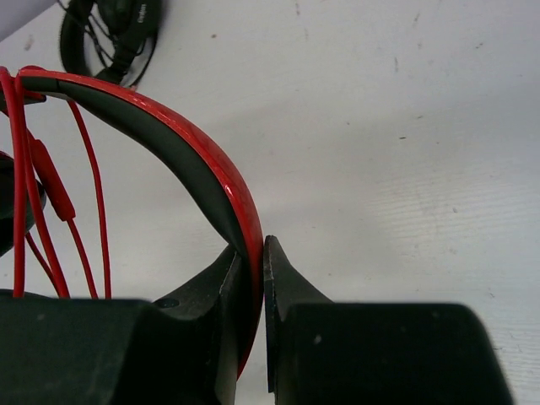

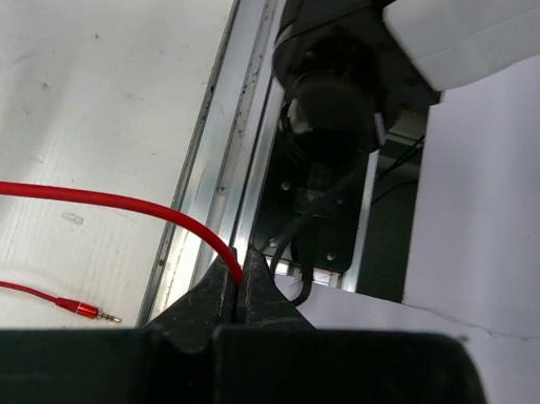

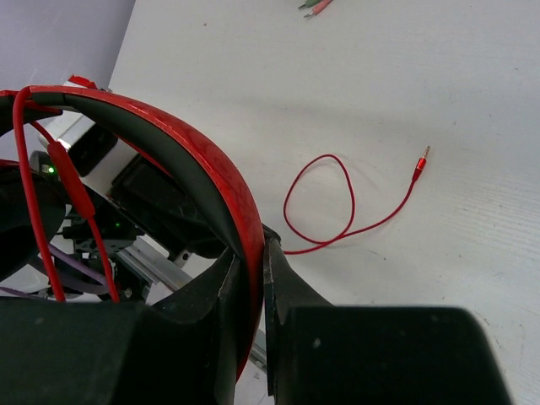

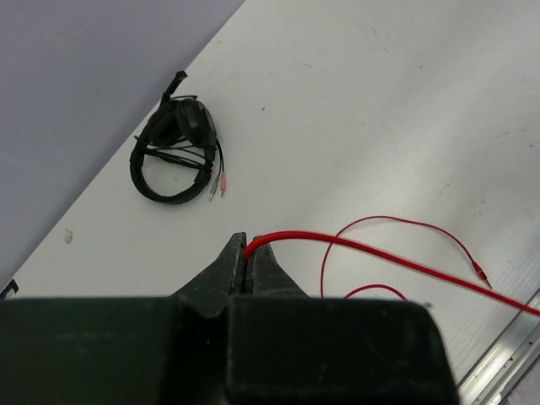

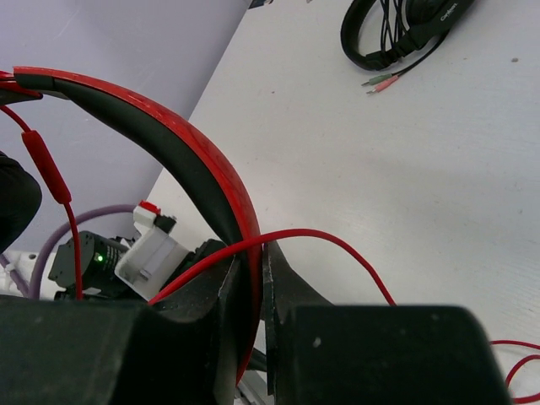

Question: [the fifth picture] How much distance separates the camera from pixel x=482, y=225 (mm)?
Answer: 330 millimeters

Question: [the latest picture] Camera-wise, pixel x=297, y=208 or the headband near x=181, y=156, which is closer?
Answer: the headband near x=181, y=156

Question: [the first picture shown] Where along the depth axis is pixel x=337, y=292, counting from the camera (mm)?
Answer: 292 millimeters

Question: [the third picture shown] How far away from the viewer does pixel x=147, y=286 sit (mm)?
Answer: 595 millimeters

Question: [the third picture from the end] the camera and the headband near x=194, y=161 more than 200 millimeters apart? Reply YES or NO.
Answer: NO

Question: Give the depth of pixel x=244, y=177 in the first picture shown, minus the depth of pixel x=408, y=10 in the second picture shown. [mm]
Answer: 206 millimeters

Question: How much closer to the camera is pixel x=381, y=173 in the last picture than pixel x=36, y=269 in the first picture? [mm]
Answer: 89 millimeters

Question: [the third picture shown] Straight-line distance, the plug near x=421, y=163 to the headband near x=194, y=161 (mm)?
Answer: 306 millimeters

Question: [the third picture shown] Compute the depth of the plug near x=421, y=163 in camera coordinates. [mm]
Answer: 349 millimeters

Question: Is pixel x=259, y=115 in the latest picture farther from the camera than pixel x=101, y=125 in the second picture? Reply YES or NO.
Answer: YES

